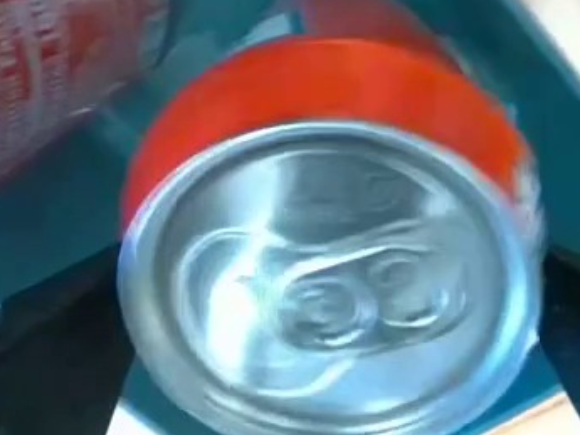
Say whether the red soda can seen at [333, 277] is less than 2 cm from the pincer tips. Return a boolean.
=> false
